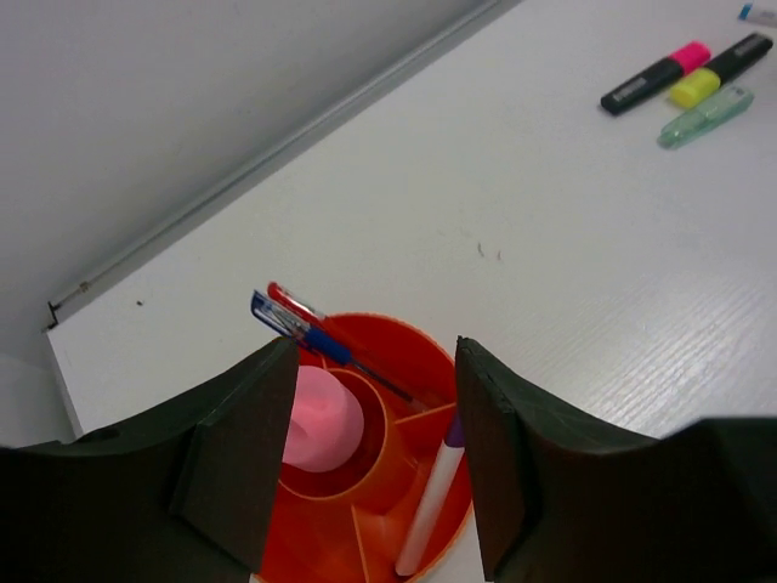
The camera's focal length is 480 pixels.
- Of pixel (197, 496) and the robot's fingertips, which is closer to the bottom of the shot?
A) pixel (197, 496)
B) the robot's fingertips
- A
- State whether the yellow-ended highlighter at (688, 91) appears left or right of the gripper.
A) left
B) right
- B
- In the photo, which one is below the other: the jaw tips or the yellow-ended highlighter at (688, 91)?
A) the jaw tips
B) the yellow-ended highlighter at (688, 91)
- A
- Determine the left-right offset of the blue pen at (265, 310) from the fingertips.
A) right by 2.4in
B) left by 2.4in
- B
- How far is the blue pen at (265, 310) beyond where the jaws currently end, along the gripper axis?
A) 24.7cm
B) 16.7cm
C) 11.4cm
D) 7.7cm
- D
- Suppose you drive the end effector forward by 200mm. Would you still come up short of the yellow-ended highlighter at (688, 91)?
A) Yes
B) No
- A
